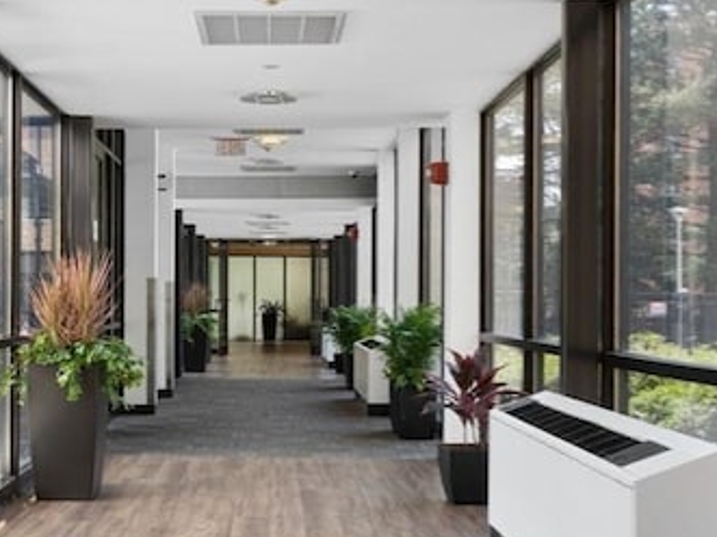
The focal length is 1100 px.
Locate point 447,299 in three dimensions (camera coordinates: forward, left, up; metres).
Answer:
(7.90, -0.62, -0.23)

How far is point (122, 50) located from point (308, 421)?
509 centimetres

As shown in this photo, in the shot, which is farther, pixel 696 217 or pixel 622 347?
pixel 622 347

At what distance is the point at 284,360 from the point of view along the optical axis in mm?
19764

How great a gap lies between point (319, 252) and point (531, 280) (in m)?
19.3

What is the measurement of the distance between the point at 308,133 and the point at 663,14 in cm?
571

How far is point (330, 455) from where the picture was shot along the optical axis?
321 inches

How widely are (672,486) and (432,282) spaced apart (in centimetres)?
675

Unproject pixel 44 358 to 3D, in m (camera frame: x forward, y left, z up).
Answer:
(6.19, 1.82, -0.52)

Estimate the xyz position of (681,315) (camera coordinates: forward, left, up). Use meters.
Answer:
(4.31, -1.21, -0.18)

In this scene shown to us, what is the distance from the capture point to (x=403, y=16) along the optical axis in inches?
211

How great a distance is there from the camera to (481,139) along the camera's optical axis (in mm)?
7934

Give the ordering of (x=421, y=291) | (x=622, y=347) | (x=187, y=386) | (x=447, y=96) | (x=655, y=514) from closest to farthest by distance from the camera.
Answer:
(x=655, y=514) → (x=622, y=347) → (x=447, y=96) → (x=421, y=291) → (x=187, y=386)

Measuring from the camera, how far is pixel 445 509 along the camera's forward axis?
6282mm

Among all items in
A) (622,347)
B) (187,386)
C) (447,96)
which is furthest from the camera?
(187,386)

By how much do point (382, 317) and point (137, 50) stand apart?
3.71 m

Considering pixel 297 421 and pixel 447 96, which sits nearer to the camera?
pixel 447 96

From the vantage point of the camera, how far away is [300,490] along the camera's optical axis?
6761 millimetres

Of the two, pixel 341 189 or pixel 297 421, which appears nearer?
pixel 297 421

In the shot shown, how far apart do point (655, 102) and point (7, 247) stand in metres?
3.81

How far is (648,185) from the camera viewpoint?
4.70 metres

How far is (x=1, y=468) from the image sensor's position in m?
6.29

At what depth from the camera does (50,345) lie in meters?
6.21
